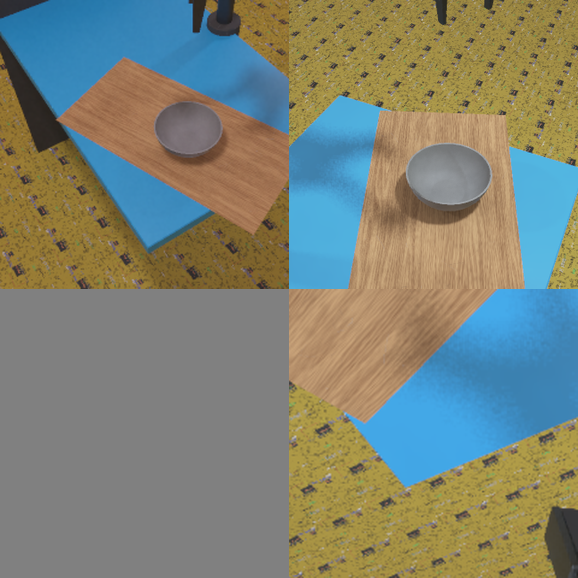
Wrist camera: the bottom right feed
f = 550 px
* **distance from camera to point [541, 372]:** 0.5 m
* **distance from camera to point [349, 516]:** 1.6 m
* **distance from camera to point [329, 507]:** 1.6 m
